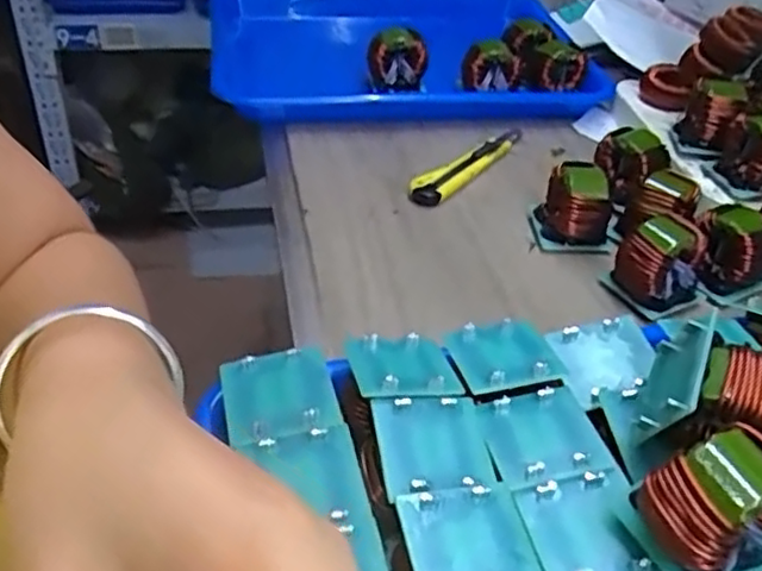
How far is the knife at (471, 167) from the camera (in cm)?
56.6
